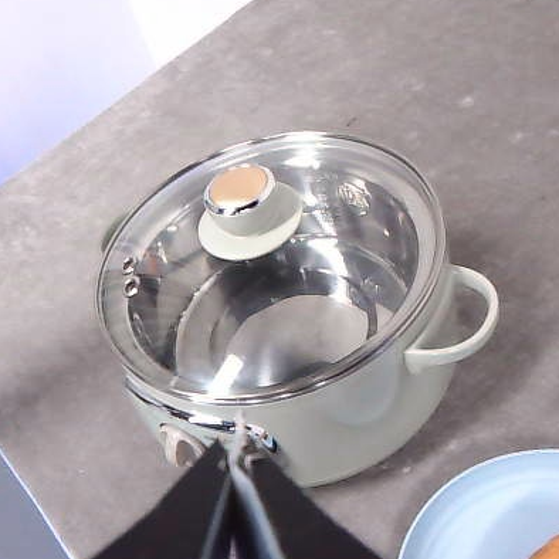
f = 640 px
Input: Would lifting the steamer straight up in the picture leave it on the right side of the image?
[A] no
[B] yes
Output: B
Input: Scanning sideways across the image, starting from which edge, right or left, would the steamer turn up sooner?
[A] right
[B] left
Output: A
